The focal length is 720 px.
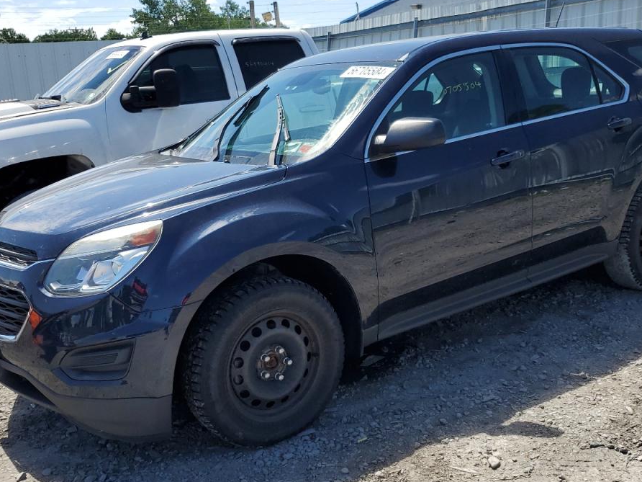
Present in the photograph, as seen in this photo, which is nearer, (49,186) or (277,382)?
(277,382)

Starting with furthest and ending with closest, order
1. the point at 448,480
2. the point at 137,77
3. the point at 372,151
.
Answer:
1. the point at 137,77
2. the point at 372,151
3. the point at 448,480

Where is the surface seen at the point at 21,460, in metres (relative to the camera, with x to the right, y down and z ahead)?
(-1.48, 1.08, 3.58)

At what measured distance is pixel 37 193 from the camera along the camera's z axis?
4.19 metres

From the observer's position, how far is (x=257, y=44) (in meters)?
7.49

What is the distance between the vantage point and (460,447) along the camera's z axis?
3.37m

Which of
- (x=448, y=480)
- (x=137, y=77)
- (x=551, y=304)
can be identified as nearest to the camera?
(x=448, y=480)

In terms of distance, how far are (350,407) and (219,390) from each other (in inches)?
34.8

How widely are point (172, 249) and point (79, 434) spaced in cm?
131

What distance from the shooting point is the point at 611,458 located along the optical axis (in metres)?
3.18

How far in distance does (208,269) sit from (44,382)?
901 mm

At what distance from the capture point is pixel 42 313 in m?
3.19

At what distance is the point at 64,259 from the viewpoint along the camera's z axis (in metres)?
3.26

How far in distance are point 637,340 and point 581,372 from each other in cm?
61

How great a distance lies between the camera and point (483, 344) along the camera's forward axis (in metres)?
4.53

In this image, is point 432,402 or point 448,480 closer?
point 448,480

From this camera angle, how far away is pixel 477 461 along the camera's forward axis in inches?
127

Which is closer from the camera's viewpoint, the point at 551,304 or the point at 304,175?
the point at 304,175

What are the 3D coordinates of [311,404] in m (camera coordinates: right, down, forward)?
(-0.05, 0.81, 3.57)

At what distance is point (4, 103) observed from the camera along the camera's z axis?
702 centimetres

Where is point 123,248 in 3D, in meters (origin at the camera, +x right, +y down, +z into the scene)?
(-0.87, 0.03, 3.19)

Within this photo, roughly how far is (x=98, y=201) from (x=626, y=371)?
301 centimetres

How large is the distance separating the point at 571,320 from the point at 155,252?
294 cm
